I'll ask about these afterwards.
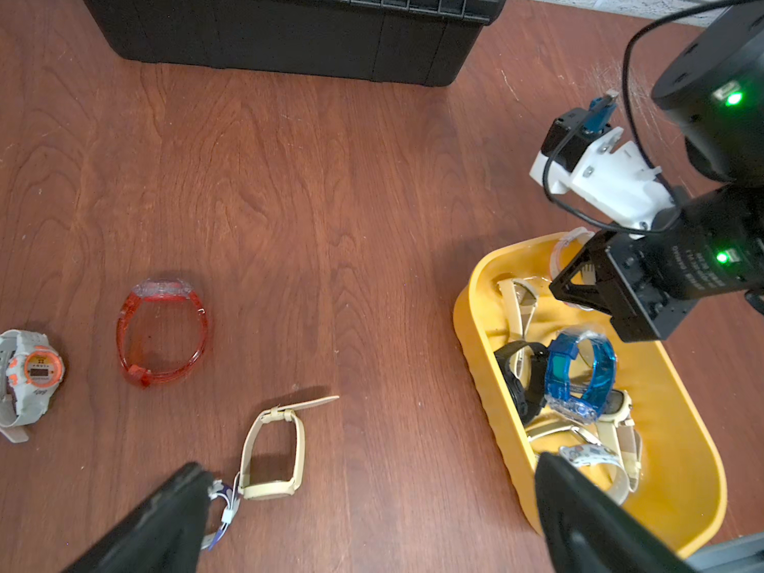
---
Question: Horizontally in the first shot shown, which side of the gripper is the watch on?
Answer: left

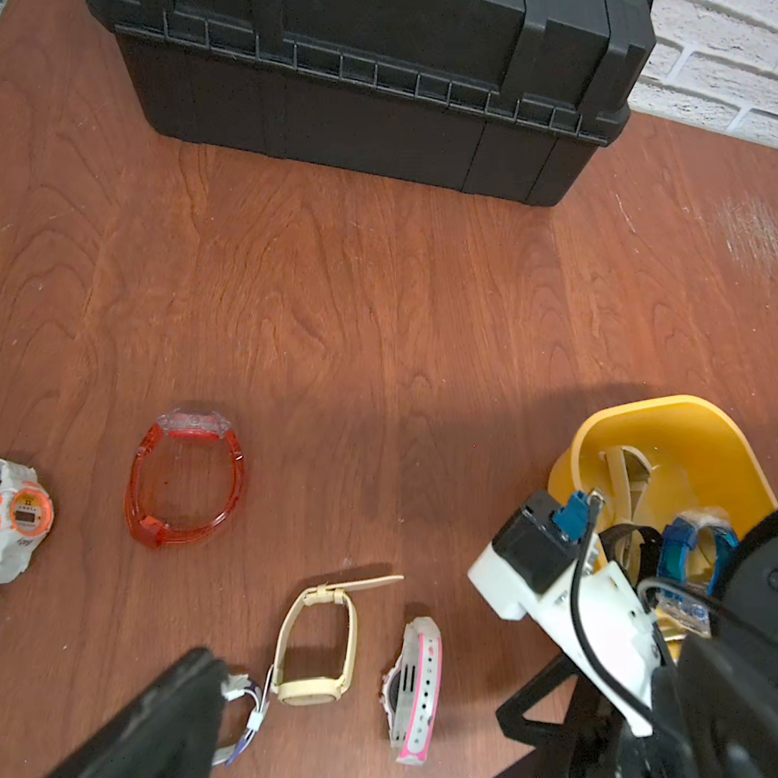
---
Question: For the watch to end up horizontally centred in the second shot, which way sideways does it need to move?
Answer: right

